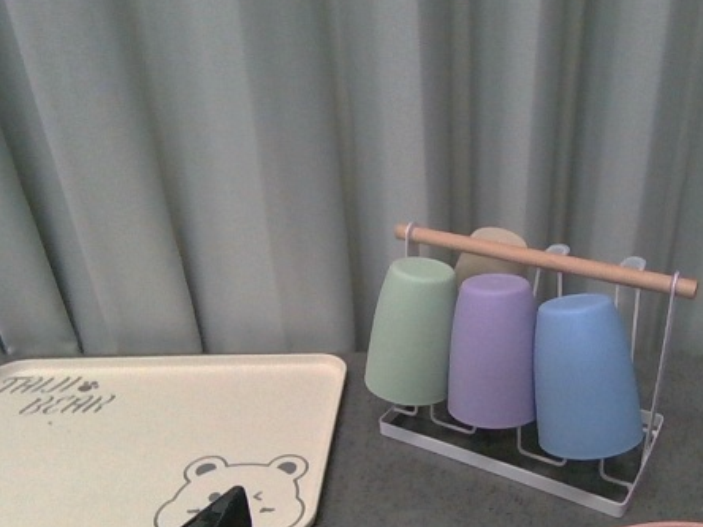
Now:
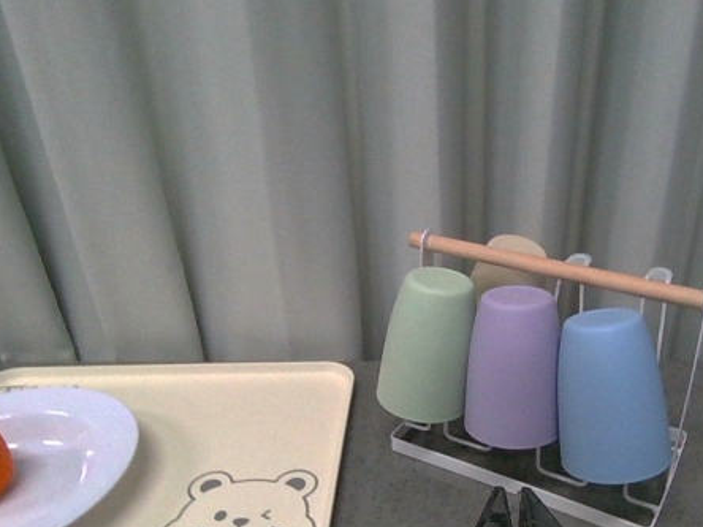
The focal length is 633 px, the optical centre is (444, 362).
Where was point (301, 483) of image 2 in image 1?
[292, 467]
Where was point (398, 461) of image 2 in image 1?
[386, 444]
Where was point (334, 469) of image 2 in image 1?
[324, 453]
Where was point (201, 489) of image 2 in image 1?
[197, 473]
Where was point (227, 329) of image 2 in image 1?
[224, 322]
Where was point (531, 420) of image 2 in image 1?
[509, 400]
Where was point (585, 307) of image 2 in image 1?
[562, 294]
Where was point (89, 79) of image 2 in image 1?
[91, 82]
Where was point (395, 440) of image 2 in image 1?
[383, 425]
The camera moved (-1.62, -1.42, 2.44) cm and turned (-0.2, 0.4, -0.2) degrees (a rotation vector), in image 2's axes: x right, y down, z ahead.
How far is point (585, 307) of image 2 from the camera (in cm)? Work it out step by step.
Same point in image 1: (562, 294)
Lens distortion: small
With the camera's turn undone = (562, 294) rotated by (0.2, -0.4, 0.2) degrees = (558, 292)
Disparity in x = 558 - 585 = -27 px
Pixels from centre = 558 - 444 = 114 px
Depth = (focal length · move right - pixels from centre · move ahead) / disparity = (633 · (-1.62) - 114 · 2.44) / (-27) = (-1025.46 - 278.16) / (-27) = -1303.62 / (-27) = 48.3 cm
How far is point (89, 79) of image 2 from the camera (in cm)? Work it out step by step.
Same point in image 1: (91, 82)
Lens distortion: small
With the camera's turn undone = (91, 82) rotated by (0.2, -0.4, 0.2) degrees = (86, 77)
Disparity in x = 86 - 89 = -3 px, too small to triangulate
Depth ≈ 52.9 cm
